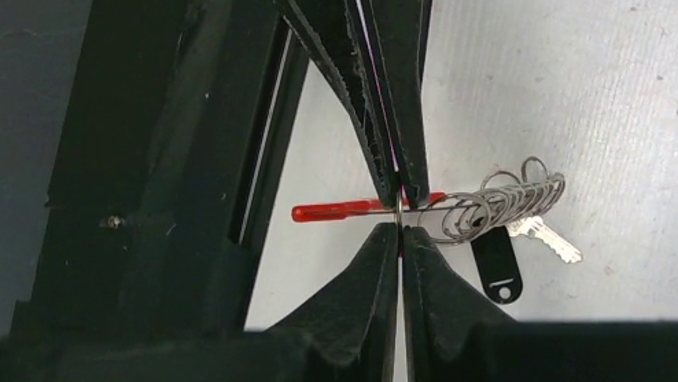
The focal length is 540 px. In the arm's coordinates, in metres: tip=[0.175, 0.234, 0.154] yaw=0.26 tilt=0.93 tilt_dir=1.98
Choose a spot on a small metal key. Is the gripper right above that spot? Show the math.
Small metal key: at (531, 227)
Spot straight below the gripper: (455, 216)
Offset right in the image: about 0.042 m
Offset up in the image: about -0.005 m
Image right, in the arm's axes = (cos(yaw), sin(yaw)) = (cos(0.26), sin(0.26)) = (0.966, 0.257)
Image up, in the arm's axes = (-sin(yaw), cos(yaw)) = (-0.257, 0.966)
Move = offset right * image right + offset up * image up = 0.042 * (0.966, 0.257) + (-0.005) * (-0.257, 0.966) = (0.042, 0.006) m
Goal = tip + move = (0.175, 0.234) + (0.042, 0.006) = (0.217, 0.240) m
Length of the move = sqrt(0.042^2 + 0.006^2) = 0.042 m
Lined up (within 0.02 m)? 0.042 >= 0.02, so no
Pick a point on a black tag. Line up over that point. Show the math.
Black tag: at (492, 248)
Spot straight below the gripper: (455, 216)
Offset right in the image: about 0.020 m
Offset up in the image: about -0.017 m
Image right, in the arm's axes = (cos(yaw), sin(yaw)) = (cos(0.26), sin(0.26)) = (0.966, 0.257)
Image up, in the arm's axes = (-sin(yaw), cos(yaw)) = (-0.257, 0.966)
Move = offset right * image right + offset up * image up = 0.020 * (0.966, 0.257) + (-0.017) * (-0.257, 0.966) = (0.024, -0.011) m
Goal = tip + move = (0.175, 0.234) + (0.024, -0.011) = (0.199, 0.223) m
Length of the move = sqrt(0.024^2 + (-0.011)^2) = 0.026 m
Lined up to begin with (within 0.02 m)? 0.026 >= 0.02, so no
